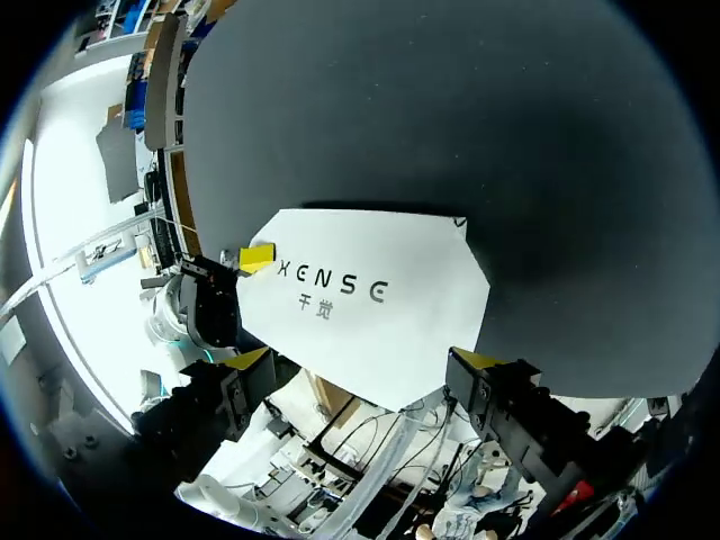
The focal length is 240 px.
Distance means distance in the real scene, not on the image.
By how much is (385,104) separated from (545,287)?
0.707 ft

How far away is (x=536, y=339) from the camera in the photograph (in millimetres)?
178

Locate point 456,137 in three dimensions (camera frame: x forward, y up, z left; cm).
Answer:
(15.9, 10.7, -7.5)

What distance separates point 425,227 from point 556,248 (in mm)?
114

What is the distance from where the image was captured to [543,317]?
167mm

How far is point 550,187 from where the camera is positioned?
0.428ft

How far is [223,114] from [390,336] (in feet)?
1.52

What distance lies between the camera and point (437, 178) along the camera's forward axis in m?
0.18

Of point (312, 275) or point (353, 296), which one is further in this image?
point (312, 275)

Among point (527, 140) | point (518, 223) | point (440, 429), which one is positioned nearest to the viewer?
point (527, 140)

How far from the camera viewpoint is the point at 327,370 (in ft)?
0.55

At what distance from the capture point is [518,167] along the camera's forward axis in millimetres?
141

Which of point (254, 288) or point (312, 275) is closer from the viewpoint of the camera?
point (312, 275)

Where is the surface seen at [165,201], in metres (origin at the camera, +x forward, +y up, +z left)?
(0.887, 0.363, 1.039)

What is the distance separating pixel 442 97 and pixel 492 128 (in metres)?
0.05

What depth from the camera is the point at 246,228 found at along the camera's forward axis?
1.242 ft

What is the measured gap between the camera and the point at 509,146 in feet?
0.45
